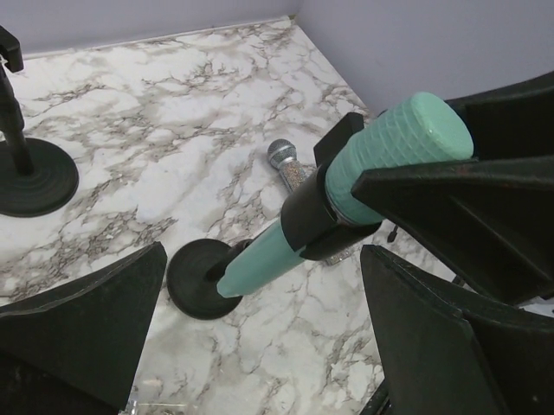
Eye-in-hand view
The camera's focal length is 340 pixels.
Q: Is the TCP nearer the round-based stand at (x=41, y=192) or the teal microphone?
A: Closest is the teal microphone.
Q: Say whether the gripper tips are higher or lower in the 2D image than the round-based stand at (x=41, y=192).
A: In the 2D image, the gripper tips appear lower than the round-based stand at (x=41, y=192).
